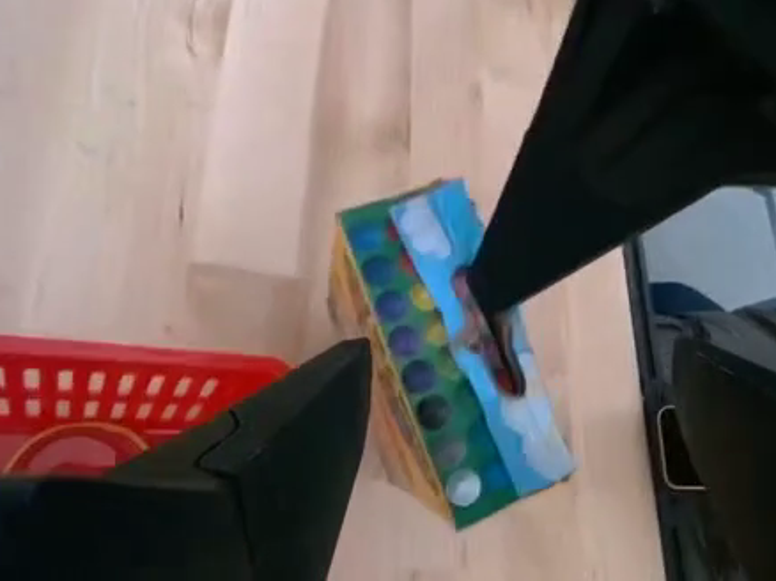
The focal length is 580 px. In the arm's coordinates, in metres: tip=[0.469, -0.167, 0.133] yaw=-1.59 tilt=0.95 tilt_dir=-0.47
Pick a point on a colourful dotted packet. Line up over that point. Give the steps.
Colourful dotted packet: at (472, 441)
Where the gripper would land: (495, 381)
Gap right in the image ≈ -0.004 m
Gap up in the image ≈ -0.012 m
Image right, in the arm's axes = (cos(yaw), sin(yaw)) = (cos(-1.59), sin(-1.59)) = (-0.019, -1.000)
Image up, in the arm's axes = (-sin(yaw), cos(yaw)) = (1.000, -0.019)
Move = gap right × image right + gap up × image up = -0.004 × (-0.019, -1.000) + (-0.012) × (1.000, -0.019) = (-0.012, 0.004) m
New position = tip + move = (0.469, -0.167) + (-0.012, 0.004) = (0.457, -0.163) m
Distance to move = √((-0.012)² + 0.004²) = 0.013 m
Already lined up (within 0.02 m)? 0.013 < 0.02, so yes
